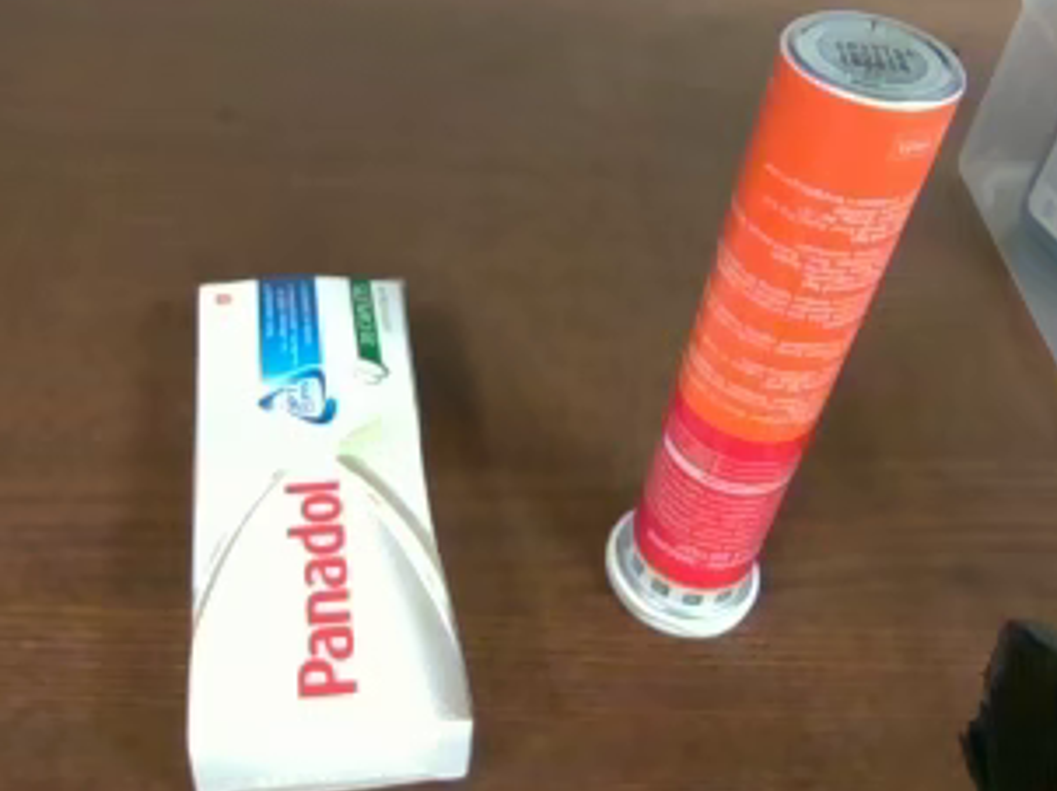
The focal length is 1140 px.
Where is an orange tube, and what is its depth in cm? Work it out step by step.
Pixel: (789, 306)
Opposite edges: (705, 295), (845, 352)
Span in pixels = √((845 − 705)² + (352 − 295)²) = 151 px
Physical span ≈ 2.6 cm
Depth = focal length × physical span / span in pixels = 1140 × 2.6 / 151 = 19.6 cm
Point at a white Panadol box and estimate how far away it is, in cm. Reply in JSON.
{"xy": [316, 537], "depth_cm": 22.7}
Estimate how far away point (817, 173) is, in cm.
17.2
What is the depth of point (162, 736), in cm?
22.4
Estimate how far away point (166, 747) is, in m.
0.22
